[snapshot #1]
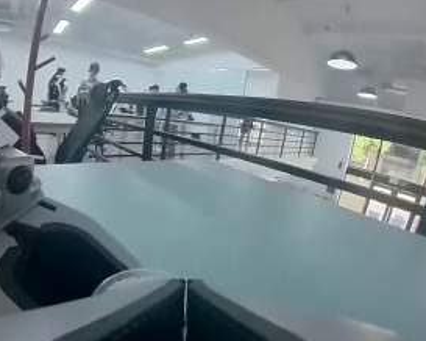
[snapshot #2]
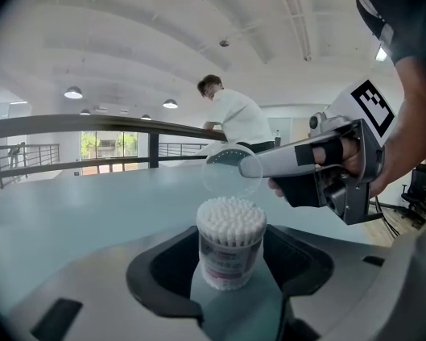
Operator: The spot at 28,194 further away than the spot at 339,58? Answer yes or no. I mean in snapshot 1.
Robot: No
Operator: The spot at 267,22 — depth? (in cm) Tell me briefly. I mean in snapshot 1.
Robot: About 425 centimetres.
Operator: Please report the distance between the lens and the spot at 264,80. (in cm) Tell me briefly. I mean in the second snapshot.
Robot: Roughly 266 centimetres.
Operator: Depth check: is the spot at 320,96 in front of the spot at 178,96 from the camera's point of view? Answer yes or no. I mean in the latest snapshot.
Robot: Yes
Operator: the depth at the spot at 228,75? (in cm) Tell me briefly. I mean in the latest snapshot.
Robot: It's about 331 centimetres away.
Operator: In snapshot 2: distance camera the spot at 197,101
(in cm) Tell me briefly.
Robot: 431 centimetres.
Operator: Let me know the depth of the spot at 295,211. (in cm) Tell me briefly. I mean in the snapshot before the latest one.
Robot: Looks like 51 centimetres.
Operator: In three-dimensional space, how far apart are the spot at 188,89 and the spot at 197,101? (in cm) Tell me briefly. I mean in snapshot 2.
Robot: 74 centimetres or so.
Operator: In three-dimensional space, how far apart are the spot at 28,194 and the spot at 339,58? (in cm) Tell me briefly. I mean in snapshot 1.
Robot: It comes to 441 centimetres.
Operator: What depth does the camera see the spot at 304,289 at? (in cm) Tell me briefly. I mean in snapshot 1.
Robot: That's 26 centimetres.
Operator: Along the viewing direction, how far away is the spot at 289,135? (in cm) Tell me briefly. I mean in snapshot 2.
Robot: Maybe 358 centimetres.
